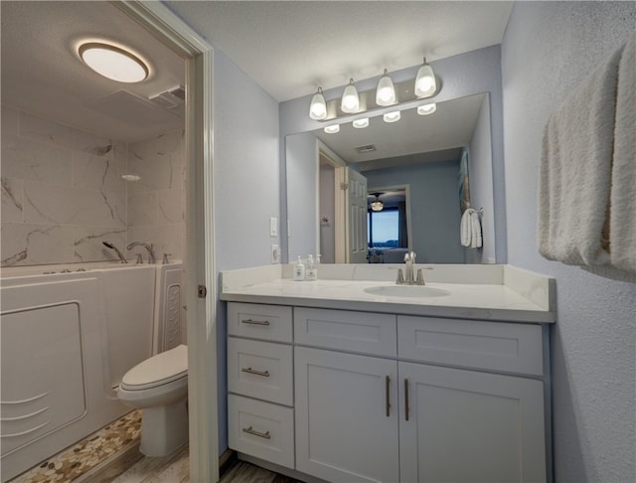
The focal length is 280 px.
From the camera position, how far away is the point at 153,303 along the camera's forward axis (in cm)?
207

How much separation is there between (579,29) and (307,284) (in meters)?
1.36

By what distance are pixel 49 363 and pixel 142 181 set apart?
162 centimetres

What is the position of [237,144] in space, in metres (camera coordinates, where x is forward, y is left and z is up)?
(1.48, 0.43, 0.52)

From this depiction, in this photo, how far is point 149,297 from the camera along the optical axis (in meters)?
2.04

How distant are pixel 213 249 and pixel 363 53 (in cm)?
124

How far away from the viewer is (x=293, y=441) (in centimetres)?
119

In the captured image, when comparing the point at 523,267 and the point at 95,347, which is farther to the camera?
the point at 95,347

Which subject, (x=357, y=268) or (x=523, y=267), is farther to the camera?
(x=357, y=268)

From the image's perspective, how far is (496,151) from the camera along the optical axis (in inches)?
55.2

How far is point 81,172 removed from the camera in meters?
2.35

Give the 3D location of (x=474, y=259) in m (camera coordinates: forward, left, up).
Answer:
(1.47, -0.83, -0.10)

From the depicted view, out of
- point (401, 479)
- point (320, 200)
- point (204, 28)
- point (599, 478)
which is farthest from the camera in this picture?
point (320, 200)

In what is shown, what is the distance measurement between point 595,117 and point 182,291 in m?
2.40

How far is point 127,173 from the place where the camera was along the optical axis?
2.61 meters

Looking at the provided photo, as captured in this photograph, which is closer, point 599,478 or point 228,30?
point 599,478

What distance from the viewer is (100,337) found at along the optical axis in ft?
5.62

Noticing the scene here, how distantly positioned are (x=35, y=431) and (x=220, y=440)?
100 centimetres

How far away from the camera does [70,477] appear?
131 centimetres

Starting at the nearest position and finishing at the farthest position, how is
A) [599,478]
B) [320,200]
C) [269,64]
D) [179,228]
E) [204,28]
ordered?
[599,478] → [204,28] → [269,64] → [320,200] → [179,228]

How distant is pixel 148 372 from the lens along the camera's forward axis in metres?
1.51

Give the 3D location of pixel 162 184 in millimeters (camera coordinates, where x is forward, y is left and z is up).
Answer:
(2438, 1373, 505)

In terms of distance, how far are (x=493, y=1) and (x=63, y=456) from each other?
298cm
